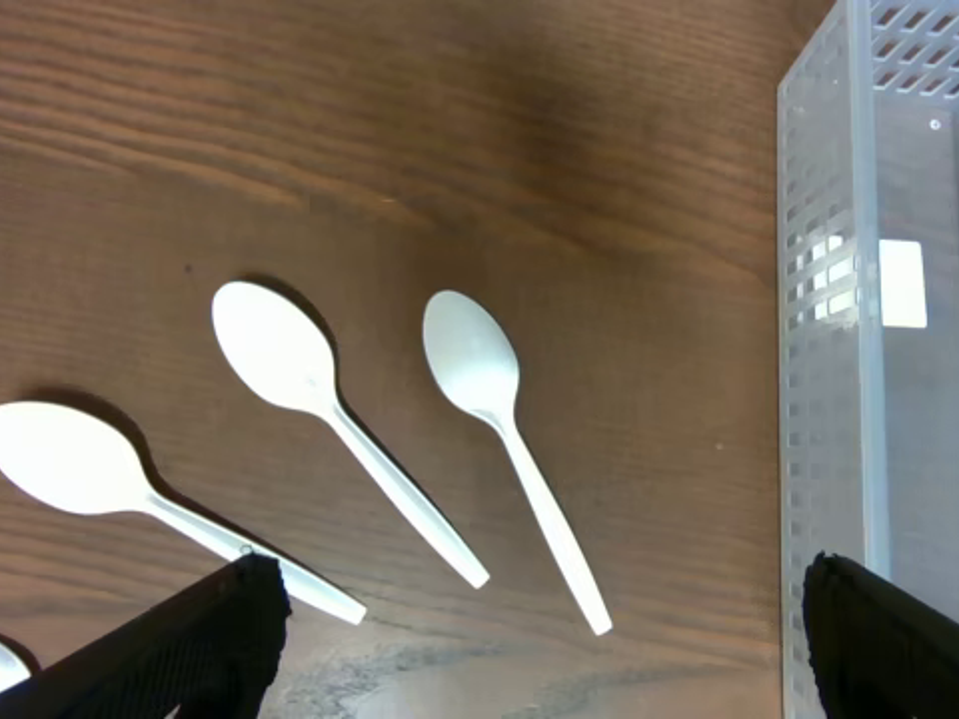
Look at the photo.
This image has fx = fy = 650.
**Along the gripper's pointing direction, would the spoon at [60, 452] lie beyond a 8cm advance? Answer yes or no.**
yes

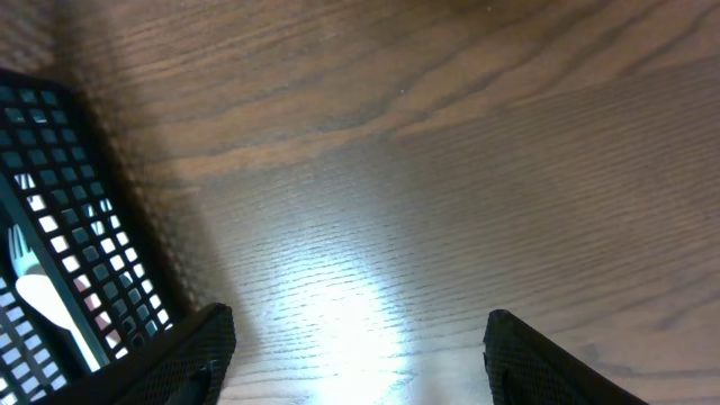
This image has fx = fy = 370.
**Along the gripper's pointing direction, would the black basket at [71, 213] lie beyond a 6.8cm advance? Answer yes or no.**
yes

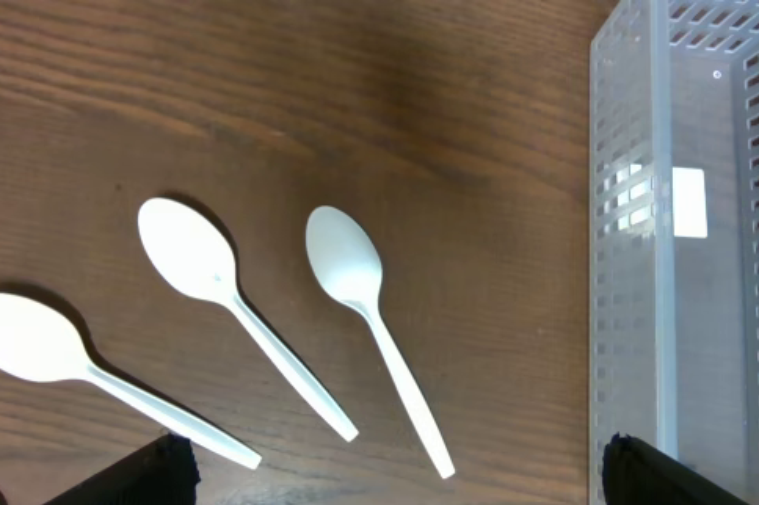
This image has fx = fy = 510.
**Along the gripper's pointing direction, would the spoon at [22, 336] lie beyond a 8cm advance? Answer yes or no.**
yes

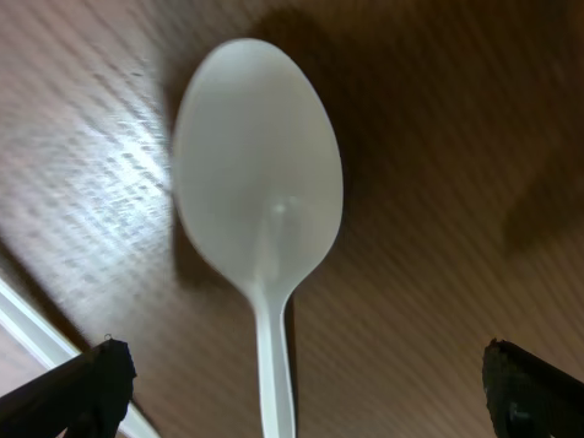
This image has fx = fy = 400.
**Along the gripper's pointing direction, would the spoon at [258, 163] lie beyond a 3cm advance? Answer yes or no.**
no

